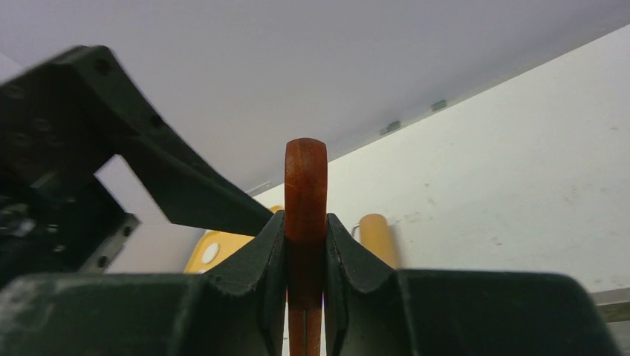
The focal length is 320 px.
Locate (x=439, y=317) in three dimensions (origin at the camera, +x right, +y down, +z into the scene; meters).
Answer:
(0.012, 0.014, 0.031)

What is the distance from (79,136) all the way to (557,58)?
0.568m

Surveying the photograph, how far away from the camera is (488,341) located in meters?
0.030

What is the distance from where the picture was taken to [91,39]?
0.621 m

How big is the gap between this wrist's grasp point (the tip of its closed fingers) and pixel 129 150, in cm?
9.1

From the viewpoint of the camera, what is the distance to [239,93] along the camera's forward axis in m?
0.652

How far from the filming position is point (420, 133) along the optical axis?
546mm

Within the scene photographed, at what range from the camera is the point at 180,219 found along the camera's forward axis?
0.603ft

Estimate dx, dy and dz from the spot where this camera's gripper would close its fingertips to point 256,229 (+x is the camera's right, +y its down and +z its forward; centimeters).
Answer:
(-2.6, 0.9, 2.0)

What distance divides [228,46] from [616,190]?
1.889 feet

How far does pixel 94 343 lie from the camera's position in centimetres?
2.9

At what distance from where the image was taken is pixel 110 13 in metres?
0.574

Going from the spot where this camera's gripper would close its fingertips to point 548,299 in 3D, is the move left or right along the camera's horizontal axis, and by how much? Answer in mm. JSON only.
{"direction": "right", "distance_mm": 27}

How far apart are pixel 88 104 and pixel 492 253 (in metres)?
0.370

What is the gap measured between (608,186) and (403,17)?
34.8 centimetres

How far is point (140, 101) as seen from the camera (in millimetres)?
152

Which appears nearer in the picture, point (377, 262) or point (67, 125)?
point (377, 262)

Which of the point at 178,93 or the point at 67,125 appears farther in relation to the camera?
the point at 178,93

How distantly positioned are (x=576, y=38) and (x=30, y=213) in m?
0.640

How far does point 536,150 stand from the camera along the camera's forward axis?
0.381 meters

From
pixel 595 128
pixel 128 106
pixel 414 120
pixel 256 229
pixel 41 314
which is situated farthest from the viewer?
pixel 414 120

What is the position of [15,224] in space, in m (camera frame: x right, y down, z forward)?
(-0.123, 0.019, 0.132)

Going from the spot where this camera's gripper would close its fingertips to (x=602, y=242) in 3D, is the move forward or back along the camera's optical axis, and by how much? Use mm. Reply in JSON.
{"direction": "forward", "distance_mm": 133}

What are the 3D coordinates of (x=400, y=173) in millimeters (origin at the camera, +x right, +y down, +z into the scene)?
(141, -7, 515)

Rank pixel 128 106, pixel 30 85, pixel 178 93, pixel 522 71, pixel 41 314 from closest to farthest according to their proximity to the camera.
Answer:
pixel 41 314, pixel 30 85, pixel 128 106, pixel 522 71, pixel 178 93

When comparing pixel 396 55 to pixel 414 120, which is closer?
pixel 396 55

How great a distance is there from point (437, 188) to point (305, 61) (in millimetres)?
318
